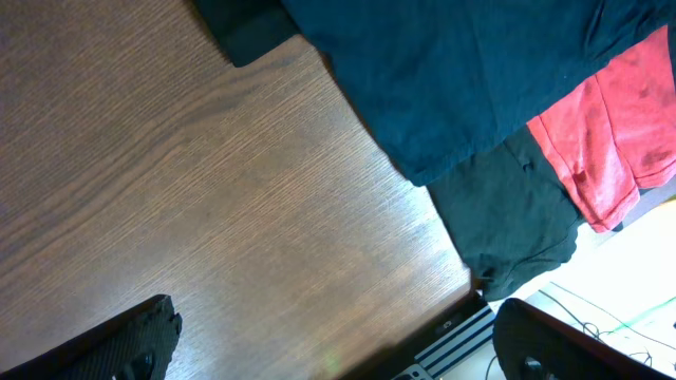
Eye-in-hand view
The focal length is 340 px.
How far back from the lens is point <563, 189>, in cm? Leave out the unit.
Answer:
33.8
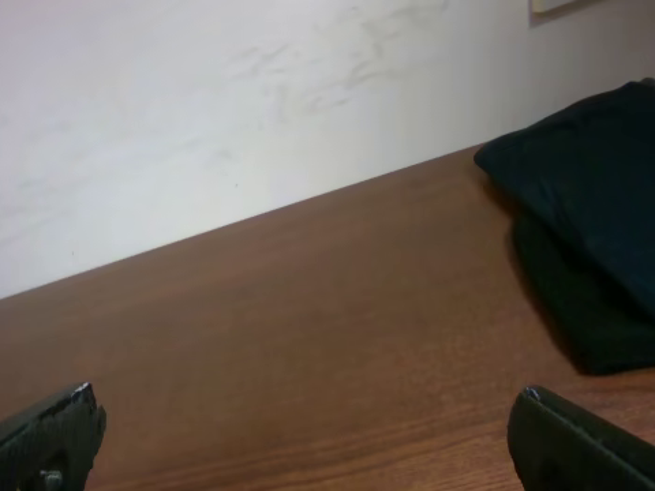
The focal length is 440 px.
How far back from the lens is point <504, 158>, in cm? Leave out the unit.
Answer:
49.9
